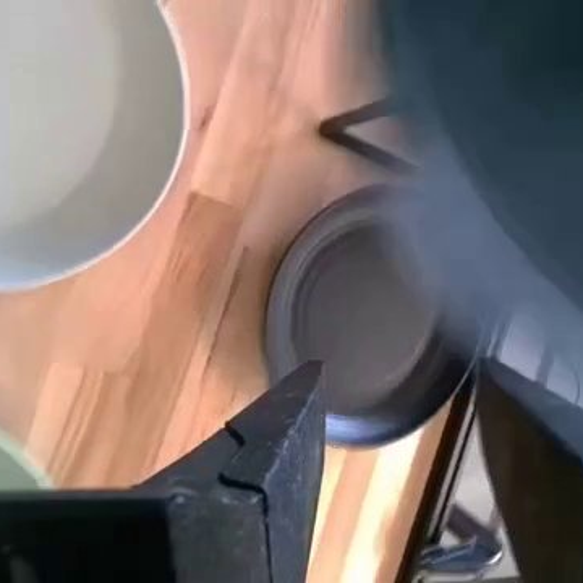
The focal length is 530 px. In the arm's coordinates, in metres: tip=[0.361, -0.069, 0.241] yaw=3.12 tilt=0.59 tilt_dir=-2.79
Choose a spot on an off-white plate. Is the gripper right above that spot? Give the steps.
Off-white plate: pixel (10, 99)
Spot straight below the gripper: (154, 268)
Error right in the picture ≈ -0.068 m
Error up in the picture ≈ 0.091 m
Picture right, in the arm's axes = (cos(yaw), sin(yaw)) = (cos(3.12), sin(3.12)) = (-1.000, 0.022)
Picture up, in the arm's axes = (-sin(yaw), cos(yaw)) = (-0.022, -1.000)
Move = error right · picture right + error up · picture up = -0.068 · (-1.000, 0.022) + 0.091 · (-0.022, -1.000) = (0.066, -0.092) m
Target = tip + move = (0.361, -0.069) + (0.066, -0.092) = (0.427, -0.161) m
Distance to move = √(0.066² + (-0.092)²) = 0.113 m
Lined up (within 0.02 m)? 0.113 ≥ 0.02, so no
